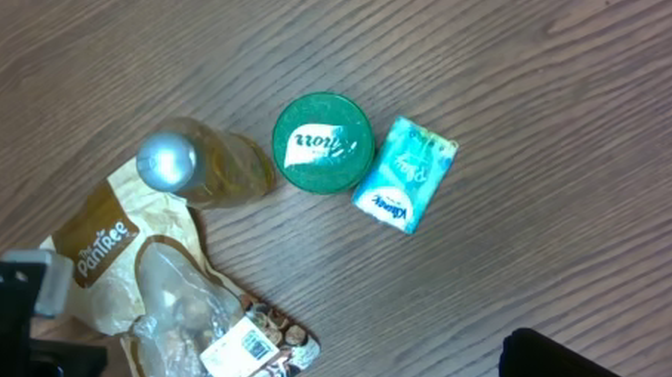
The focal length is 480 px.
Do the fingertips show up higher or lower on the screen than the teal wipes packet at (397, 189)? lower
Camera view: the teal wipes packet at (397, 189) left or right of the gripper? right
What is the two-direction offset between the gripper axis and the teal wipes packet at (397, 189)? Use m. right: 0.090 m; down: 0.084 m
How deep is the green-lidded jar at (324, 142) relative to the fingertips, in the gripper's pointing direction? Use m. about 0.209 m
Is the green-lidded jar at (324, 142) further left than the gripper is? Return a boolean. false
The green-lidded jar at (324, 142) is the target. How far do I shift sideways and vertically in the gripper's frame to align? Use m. right: 0.031 m; down: 0.034 m
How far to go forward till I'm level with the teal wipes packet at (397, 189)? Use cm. about 24.4 cm
